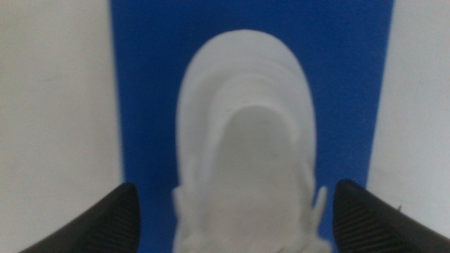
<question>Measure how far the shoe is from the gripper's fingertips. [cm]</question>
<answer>Roughly 2.7 cm</answer>
